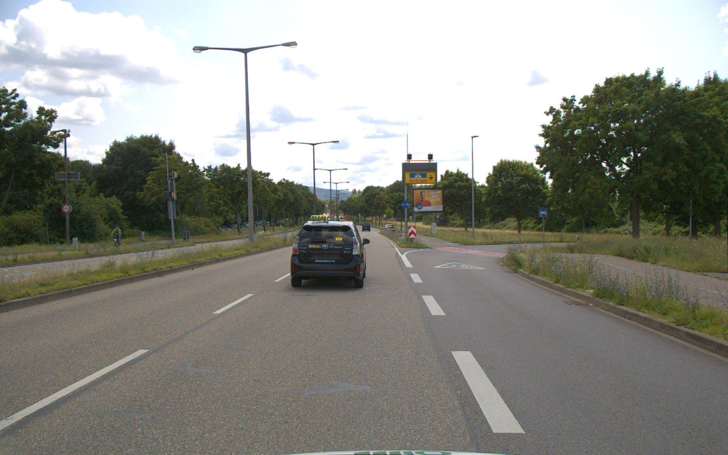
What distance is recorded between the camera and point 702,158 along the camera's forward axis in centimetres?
4219

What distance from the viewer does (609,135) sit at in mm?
45475

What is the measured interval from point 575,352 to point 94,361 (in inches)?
215

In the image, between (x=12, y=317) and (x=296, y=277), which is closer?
(x=12, y=317)

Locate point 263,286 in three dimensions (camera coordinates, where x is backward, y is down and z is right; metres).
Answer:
(-14.43, 1.41, -2.51)

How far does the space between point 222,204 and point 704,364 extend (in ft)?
244

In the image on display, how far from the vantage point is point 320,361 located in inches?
262

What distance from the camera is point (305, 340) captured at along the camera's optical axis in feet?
25.7

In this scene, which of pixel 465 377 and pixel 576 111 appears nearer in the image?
pixel 465 377

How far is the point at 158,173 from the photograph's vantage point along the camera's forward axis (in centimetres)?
6351

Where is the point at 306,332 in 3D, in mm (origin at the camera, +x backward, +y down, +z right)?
(-8404, 1423, -878)

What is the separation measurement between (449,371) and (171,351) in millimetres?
3188

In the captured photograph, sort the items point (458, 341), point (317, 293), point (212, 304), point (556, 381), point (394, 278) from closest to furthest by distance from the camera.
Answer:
point (556, 381)
point (458, 341)
point (212, 304)
point (317, 293)
point (394, 278)

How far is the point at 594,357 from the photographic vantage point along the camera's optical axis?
712 cm

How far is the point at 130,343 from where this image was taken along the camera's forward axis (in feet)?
24.5

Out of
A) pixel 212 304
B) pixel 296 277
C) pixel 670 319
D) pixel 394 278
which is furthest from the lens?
pixel 394 278

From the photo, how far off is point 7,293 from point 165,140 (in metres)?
71.4

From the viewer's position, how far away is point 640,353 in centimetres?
740

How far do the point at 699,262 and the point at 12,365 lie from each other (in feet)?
61.0

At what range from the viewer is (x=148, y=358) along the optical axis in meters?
6.61

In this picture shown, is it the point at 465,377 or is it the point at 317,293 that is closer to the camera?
the point at 465,377

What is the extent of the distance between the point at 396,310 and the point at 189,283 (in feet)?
20.7

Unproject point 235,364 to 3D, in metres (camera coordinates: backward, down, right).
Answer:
(-6.46, 1.42, -1.42)
